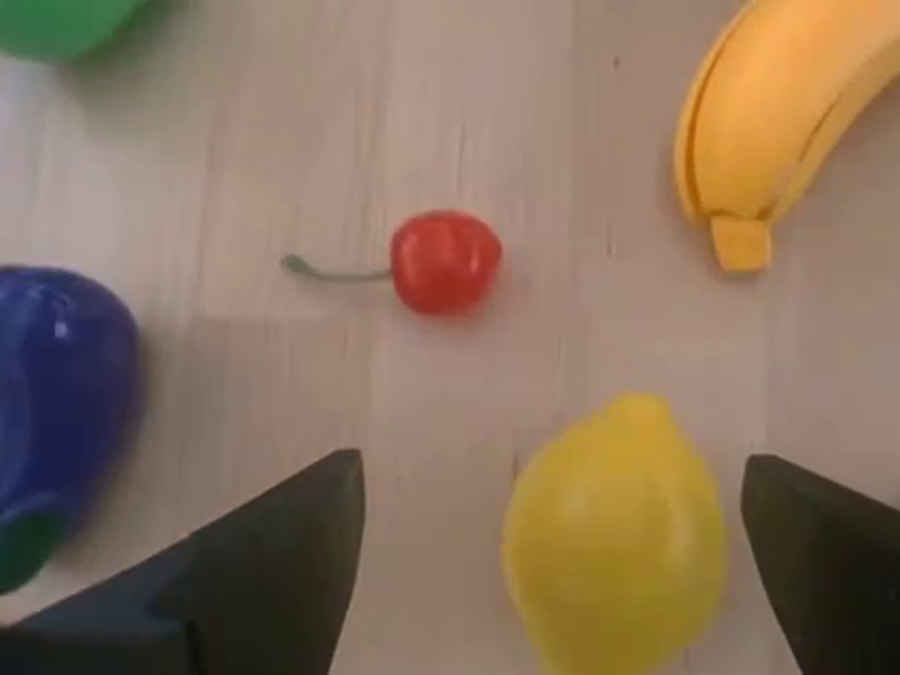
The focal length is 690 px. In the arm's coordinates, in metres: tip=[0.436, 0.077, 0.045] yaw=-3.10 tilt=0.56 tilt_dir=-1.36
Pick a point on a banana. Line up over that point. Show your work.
Banana: at (807, 56)
Spot straight below the gripper: (563, 498)
Offset right in the picture: about 0.051 m
Offset up in the picture: about 0.089 m
Picture right, in the arm's axes = (cos(yaw), sin(yaw)) = (cos(-3.10), sin(-3.10)) = (-0.999, -0.042)
Picture up, in the arm's axes = (-sin(yaw), cos(yaw)) = (0.042, -0.999)
Move = offset right * picture right + offset up * picture up = 0.051 * (-0.999, -0.042) + 0.089 * (0.042, -0.999) = (-0.047, -0.091) m
New position = tip + move = (0.436, 0.077) + (-0.047, -0.091) = (0.389, -0.014) m
Distance to move = sqrt((-0.047)^2 + (-0.091)^2) = 0.102 m
Lined up already (within 0.02 m)? 0.102 >= 0.02, so no
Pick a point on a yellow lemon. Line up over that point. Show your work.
Yellow lemon: at (614, 529)
Spot straight below the gripper: (563, 498)
Offset right in the picture: about 0.009 m
Offset up in the picture: about -0.005 m
Picture right, in the arm's axes = (cos(yaw), sin(yaw)) = (cos(-3.10), sin(-3.10)) = (-0.999, -0.042)
Picture up, in the arm's axes = (-sin(yaw), cos(yaw)) = (0.042, -0.999)
Move = offset right * picture right + offset up * picture up = 0.009 * (-0.999, -0.042) + (-0.005) * (0.042, -0.999) = (-0.009, 0.005) m
New position = tip + move = (0.436, 0.077) + (-0.009, 0.005) = (0.427, 0.082) m
Distance to move = sqrt((-0.009)^2 + 0.005^2) = 0.010 m
Lined up already (within 0.02 m)? 0.010 < 0.02, so yes
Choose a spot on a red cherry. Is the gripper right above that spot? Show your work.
Red cherry: at (444, 245)
Spot straight below the gripper: (563, 498)
Offset right in the picture: about -0.025 m
Offset up in the picture: about 0.054 m
Picture right, in the arm's axes = (cos(yaw), sin(yaw)) = (cos(-3.10), sin(-3.10)) = (-0.999, -0.042)
Picture up, in the arm's axes = (-sin(yaw), cos(yaw)) = (0.042, -0.999)
Move = offset right * picture right + offset up * picture up = -0.025 * (-0.999, -0.042) + 0.054 * (0.042, -0.999) = (0.027, -0.053) m
New position = tip + move = (0.436, 0.077) + (0.027, -0.053) = (0.463, 0.024) m
Distance to move = sqrt(0.027^2 + (-0.053)^2) = 0.059 m
Lined up (within 0.02 m)? 0.059 >= 0.02, so no
